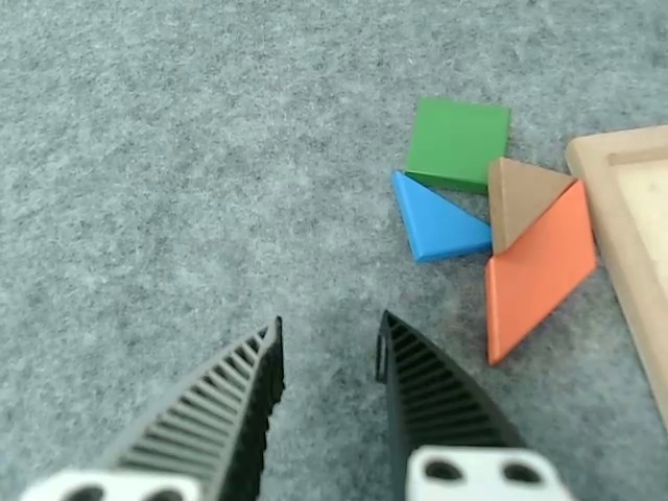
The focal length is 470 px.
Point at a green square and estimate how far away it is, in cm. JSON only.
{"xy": [457, 136], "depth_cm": 16.9}
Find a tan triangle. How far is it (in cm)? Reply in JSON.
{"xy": [523, 188], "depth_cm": 15.2}
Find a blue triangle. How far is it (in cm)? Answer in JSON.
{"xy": [442, 230], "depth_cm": 15.3}
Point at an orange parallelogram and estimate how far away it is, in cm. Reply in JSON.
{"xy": [529, 277], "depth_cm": 14.3}
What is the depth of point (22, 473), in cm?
14.4
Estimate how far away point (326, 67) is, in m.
0.191
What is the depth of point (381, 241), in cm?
16.1
